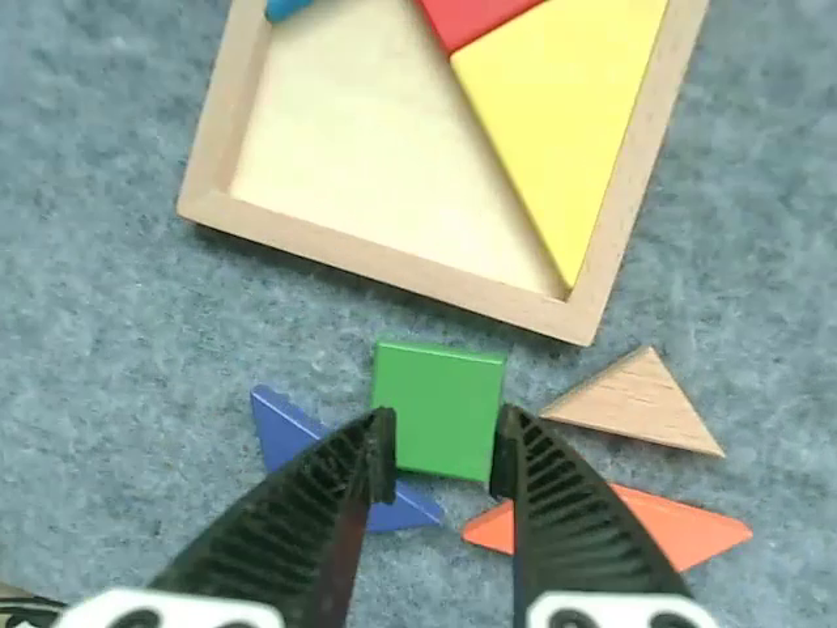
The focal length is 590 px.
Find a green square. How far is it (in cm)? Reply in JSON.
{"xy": [438, 394], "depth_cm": 15.8}
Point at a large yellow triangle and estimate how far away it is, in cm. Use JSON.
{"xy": [576, 118], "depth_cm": 15.2}
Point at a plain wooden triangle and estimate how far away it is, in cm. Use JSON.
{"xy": [634, 399], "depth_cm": 15.3}
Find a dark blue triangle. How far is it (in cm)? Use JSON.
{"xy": [281, 424], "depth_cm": 16.6}
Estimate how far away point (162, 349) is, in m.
0.18
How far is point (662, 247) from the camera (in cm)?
15.9
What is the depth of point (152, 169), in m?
0.17
